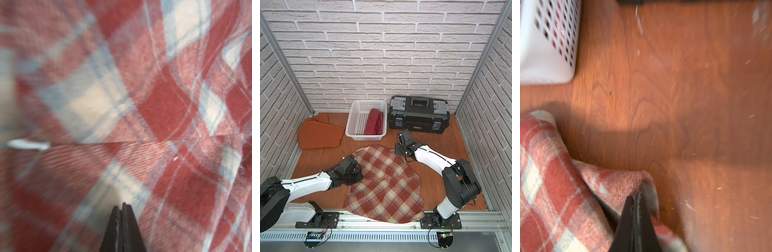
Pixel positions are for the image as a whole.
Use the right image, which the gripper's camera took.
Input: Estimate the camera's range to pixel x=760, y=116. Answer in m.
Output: Roughly 0.164 m.
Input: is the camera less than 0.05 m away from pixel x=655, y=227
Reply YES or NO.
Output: NO
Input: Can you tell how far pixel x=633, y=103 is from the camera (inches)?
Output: Maybe 7.4 in.
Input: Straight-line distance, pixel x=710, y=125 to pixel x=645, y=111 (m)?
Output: That's roughly 0.080 m.
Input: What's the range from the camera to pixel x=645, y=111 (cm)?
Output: 18.4 cm from the camera.
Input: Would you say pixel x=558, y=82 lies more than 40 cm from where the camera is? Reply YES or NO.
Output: NO
